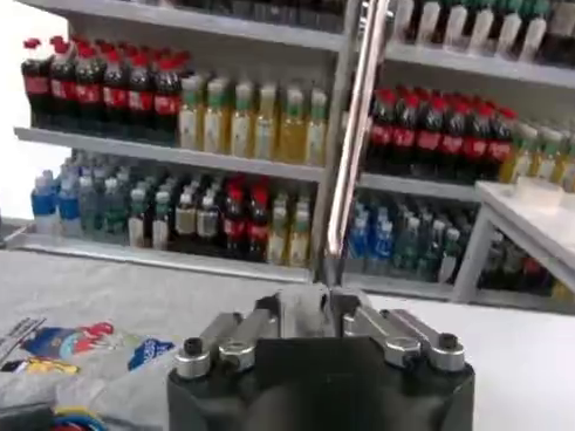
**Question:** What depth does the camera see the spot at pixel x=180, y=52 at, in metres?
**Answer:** Somewhere near 1.298 m.

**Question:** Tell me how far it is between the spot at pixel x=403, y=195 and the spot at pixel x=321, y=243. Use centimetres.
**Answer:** Approximately 40.9 cm.

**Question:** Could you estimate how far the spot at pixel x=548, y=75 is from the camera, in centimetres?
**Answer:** Estimated at 105.7 cm.

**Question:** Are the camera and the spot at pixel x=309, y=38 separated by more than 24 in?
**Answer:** yes

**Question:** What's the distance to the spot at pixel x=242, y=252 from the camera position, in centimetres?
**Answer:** Approximately 123.0 cm.

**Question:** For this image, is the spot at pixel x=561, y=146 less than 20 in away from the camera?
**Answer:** no

